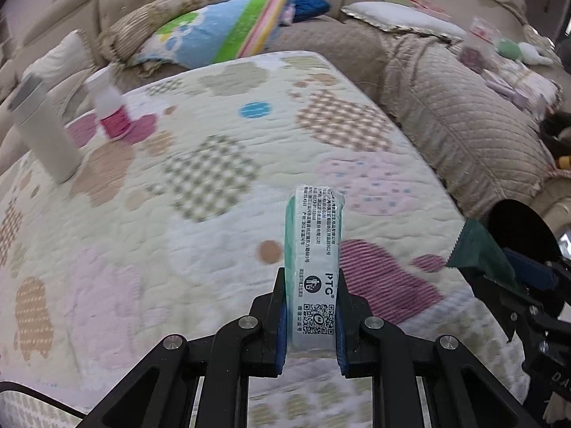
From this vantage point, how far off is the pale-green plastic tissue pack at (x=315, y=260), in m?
0.095 metres
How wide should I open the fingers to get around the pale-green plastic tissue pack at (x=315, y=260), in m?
0.021 metres
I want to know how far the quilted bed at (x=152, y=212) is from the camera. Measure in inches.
8.4 inches
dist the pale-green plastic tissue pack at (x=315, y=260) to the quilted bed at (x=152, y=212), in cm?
19.9 centimetres
